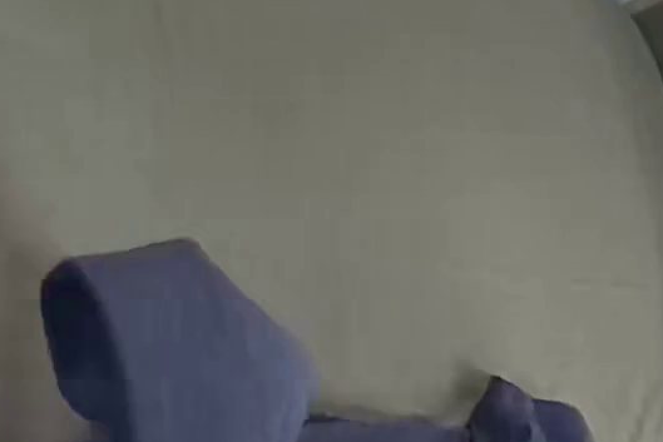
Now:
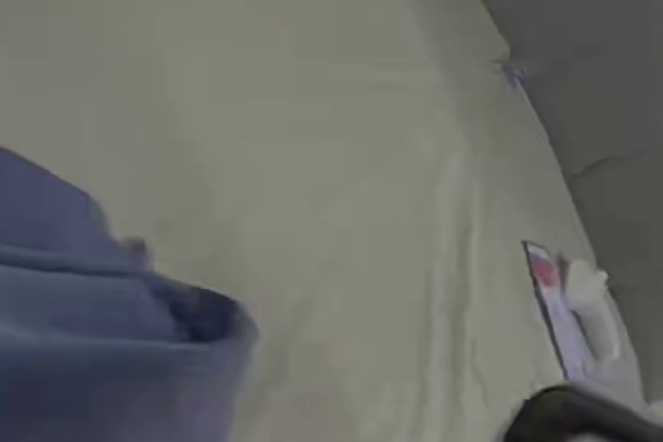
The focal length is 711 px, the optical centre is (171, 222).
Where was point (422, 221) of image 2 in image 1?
[612, 404]
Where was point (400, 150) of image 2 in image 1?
[610, 349]
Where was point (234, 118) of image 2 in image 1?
[512, 324]
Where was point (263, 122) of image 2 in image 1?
[527, 327]
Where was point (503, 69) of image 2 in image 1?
out of view
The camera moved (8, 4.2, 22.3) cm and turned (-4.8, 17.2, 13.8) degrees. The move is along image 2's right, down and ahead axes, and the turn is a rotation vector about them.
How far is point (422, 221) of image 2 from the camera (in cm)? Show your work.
Same point in image 1: (612, 404)
Lens distortion: too large to triangulate
Depth by eye ~ 52.0 cm
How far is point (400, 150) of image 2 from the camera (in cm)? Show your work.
Same point in image 1: (610, 349)
Lens distortion: too large to triangulate
Depth by eye ~ 54.0 cm
